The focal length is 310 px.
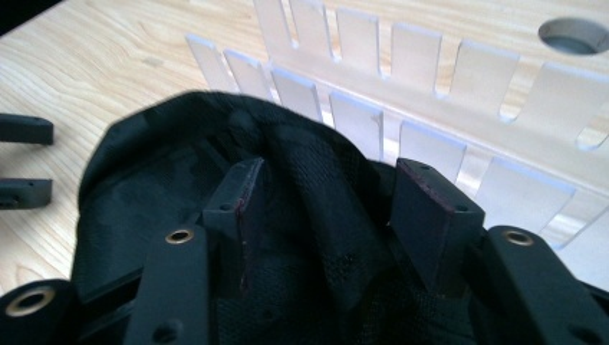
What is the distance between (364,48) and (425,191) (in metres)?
0.163

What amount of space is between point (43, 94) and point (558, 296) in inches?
15.63

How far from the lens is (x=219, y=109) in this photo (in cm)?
9.9

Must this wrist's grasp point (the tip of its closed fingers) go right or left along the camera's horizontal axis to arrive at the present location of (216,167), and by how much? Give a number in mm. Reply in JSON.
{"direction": "left", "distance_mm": 47}

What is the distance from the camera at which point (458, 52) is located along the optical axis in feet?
0.551

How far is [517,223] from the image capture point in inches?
5.52

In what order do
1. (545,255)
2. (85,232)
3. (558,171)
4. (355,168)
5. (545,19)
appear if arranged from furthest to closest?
1. (545,19)
2. (558,171)
3. (85,232)
4. (355,168)
5. (545,255)

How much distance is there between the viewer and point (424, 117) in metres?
0.215

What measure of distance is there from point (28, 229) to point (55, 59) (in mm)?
213

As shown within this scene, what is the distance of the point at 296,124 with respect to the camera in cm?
10.2

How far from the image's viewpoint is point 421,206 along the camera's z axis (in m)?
0.081

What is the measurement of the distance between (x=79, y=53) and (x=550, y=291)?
422mm

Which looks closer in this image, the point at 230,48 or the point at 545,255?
the point at 545,255

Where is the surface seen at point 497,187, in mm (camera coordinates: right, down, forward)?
(83, 6, 130)

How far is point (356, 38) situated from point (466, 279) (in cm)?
18.2

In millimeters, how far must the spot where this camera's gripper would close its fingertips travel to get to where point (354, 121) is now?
57

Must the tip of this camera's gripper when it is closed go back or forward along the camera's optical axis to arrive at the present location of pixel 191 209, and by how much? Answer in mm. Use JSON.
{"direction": "forward", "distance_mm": 27}

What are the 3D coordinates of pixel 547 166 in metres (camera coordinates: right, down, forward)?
(0.152, -0.004, 0.188)

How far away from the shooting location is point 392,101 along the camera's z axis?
0.225 m

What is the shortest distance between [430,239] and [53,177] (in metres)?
0.276

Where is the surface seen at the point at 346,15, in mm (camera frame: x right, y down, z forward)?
(30, -103, 202)

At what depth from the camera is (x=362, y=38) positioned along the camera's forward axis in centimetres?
20.8

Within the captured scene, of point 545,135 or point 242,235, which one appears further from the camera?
point 545,135

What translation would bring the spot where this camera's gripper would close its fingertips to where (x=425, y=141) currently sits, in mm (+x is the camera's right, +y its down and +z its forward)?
(46, -17, 27)

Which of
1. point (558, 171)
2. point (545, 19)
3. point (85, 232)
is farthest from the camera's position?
point (545, 19)

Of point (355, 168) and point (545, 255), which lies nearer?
point (545, 255)

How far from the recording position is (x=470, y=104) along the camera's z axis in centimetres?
19.0
